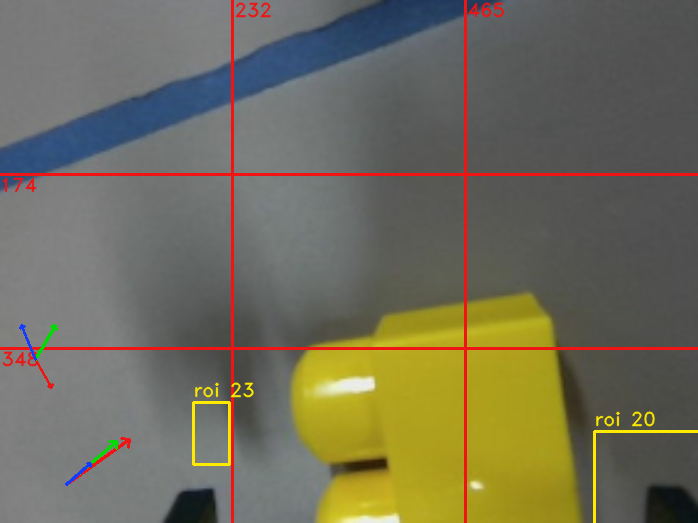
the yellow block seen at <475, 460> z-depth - 5 in
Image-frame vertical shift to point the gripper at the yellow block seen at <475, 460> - Up
